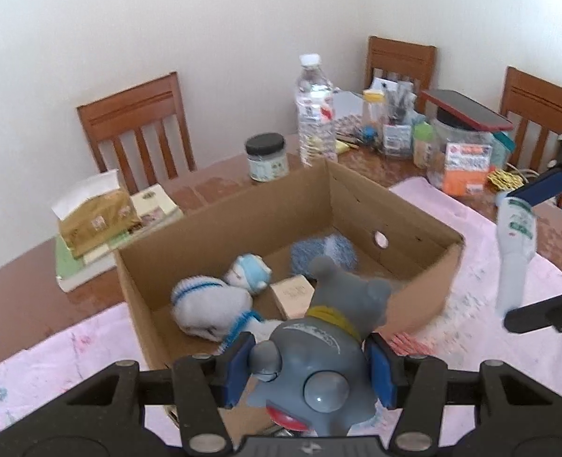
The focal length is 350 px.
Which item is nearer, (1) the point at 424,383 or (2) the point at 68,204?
(1) the point at 424,383

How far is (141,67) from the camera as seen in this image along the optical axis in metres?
1.109

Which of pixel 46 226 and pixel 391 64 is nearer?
pixel 46 226

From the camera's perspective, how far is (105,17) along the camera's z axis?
94.7 cm

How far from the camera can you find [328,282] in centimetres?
14.4

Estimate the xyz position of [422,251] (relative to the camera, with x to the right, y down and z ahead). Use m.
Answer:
(0.152, 0.023, 0.355)

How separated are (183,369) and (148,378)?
11 millimetres

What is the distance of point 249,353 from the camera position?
12.7 cm

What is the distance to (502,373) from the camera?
0.246ft

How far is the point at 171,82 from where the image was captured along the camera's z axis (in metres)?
1.151

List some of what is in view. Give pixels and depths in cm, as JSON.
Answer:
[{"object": "cardboard box", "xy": [408, 218], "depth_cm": 35.4}]

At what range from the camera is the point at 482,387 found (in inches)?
2.86

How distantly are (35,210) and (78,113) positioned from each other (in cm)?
41.0

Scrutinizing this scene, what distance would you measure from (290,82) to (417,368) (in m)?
1.491

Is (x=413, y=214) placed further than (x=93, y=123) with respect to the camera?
No

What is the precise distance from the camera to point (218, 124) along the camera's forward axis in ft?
4.464

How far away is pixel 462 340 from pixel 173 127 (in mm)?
1203

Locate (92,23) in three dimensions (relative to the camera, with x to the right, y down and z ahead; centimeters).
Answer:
(-66.4, -71.6, 93.2)
